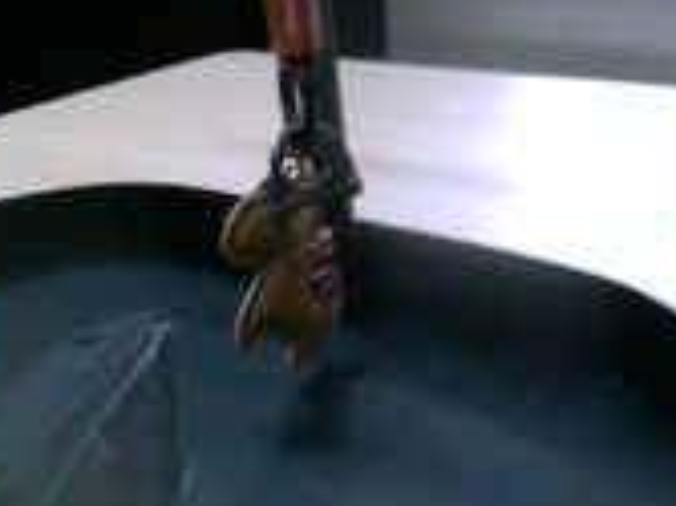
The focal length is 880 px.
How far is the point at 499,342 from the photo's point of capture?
0.251m

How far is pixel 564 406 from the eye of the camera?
22.3cm

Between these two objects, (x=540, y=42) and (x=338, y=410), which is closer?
(x=338, y=410)

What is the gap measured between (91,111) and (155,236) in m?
0.288

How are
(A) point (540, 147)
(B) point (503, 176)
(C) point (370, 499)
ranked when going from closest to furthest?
(C) point (370, 499) → (B) point (503, 176) → (A) point (540, 147)

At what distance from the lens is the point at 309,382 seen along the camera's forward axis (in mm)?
250

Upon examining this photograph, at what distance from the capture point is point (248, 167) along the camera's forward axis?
45.8 cm

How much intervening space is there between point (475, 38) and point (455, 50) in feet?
0.188

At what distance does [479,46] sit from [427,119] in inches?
51.16

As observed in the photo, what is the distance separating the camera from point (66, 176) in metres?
0.472

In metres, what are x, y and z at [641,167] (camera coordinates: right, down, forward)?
(0.140, -0.039, 0.398)

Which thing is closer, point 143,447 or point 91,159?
point 143,447

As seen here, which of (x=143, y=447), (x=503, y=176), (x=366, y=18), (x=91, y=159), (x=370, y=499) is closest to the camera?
(x=143, y=447)

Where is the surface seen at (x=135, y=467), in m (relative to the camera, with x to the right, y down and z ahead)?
(-0.020, 0.022, 0.089)

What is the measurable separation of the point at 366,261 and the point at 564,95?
0.299m

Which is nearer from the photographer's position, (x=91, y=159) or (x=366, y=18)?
(x=91, y=159)

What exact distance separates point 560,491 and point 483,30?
162.6cm

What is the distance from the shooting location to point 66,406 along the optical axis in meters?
0.079

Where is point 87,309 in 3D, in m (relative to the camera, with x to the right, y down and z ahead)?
(-0.087, 0.020, 0.314)

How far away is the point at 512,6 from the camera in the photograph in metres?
1.664

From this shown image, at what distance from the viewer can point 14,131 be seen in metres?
0.568

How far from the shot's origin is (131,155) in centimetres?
50.0

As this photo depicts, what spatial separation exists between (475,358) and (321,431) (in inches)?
2.06
